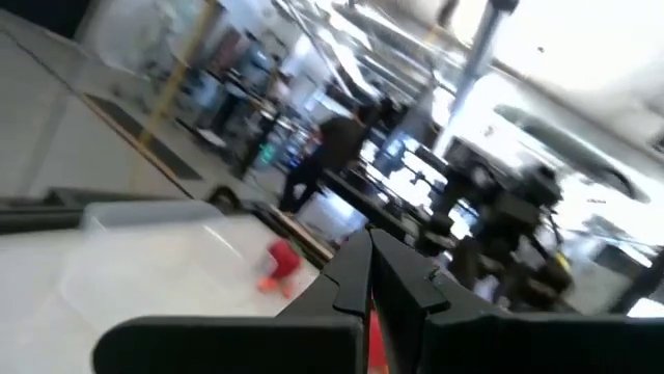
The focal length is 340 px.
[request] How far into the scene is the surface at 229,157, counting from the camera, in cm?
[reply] About 403.4 cm from the camera.
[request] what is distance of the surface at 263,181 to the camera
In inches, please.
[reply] Maybe 154.3 in.
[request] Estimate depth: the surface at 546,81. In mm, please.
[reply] It's 3152 mm away.
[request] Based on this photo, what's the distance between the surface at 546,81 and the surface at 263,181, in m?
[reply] Estimated: 3.079 m.
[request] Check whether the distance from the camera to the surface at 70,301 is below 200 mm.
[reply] no
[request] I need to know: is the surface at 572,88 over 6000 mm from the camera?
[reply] no
